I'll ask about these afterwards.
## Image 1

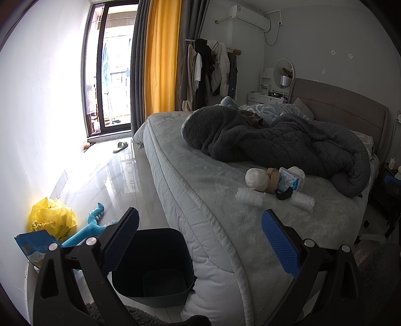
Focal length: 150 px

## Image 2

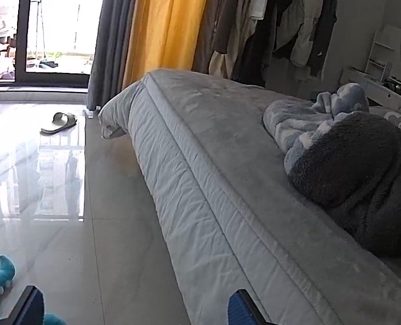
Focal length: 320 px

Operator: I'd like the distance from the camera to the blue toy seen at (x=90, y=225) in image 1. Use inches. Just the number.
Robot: 25.4
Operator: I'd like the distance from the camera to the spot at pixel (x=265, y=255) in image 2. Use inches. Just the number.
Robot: 15.9
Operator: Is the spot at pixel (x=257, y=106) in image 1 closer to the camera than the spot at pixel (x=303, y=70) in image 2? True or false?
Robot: True.
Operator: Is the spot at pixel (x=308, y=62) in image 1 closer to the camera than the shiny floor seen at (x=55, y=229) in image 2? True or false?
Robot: False.
